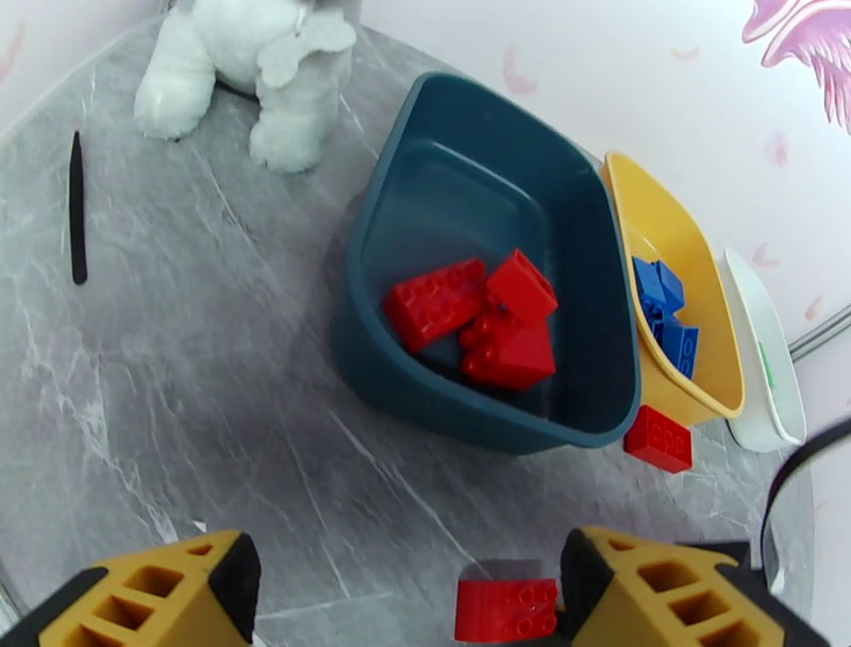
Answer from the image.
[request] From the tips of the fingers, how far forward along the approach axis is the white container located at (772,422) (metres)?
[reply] Approx. 0.180 m.
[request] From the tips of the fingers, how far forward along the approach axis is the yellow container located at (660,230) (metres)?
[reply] Approx. 0.350 m.
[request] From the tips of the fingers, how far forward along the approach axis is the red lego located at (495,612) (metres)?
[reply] Approx. 0.035 m.
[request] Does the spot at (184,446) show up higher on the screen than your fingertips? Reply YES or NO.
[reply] YES.
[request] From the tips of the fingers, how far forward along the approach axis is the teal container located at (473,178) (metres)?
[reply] Approx. 0.289 m.
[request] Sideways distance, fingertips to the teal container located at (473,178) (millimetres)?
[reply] About 46 mm to the right, I think.
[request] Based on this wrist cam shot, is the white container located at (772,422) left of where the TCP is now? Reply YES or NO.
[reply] NO
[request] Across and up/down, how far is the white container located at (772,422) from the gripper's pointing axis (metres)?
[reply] Move 0.351 m to the right and 0.138 m down.
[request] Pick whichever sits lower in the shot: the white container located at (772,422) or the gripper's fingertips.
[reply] The gripper's fingertips are lower in the shot.
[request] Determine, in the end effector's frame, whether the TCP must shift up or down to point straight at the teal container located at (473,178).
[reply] In the gripper's frame, the vertical direction toward the teal container located at (473,178) is up.
